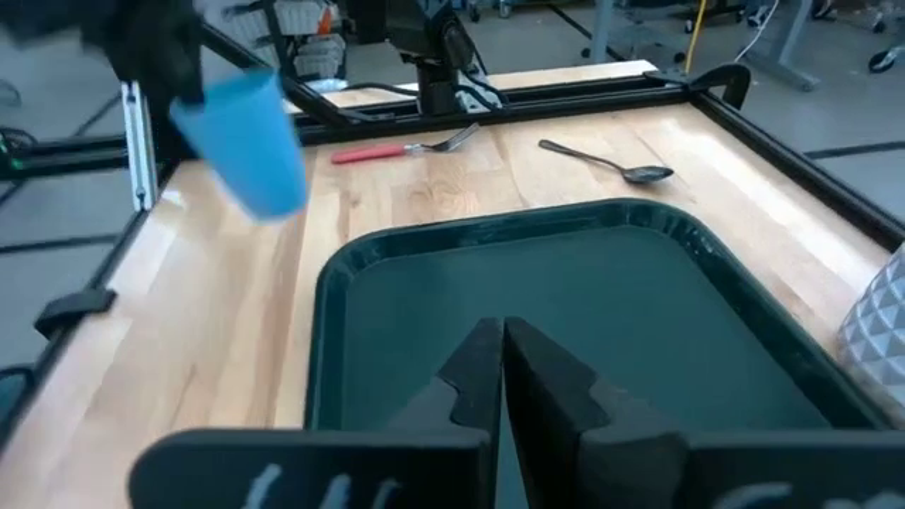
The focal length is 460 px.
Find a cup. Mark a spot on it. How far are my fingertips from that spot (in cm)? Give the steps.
Where the fingertips would meet: at (499, 334), depth ≈ 10.9 cm
Cup: at (253, 126), depth ≈ 32.7 cm
Forward = object depth - fingertip depth = 32.7 - 10.9 = 21.8 cm
Right of the fingertips ≈ -15.5 cm
Down from the fingertips ≈ -11.1 cm
Straight-line distance = √(forward² + right² + down²) = √(21.8² + (-15.5)² + (-11.1)²) = 29.0 cm
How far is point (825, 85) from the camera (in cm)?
257.1
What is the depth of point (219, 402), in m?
0.324
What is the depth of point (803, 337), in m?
0.315
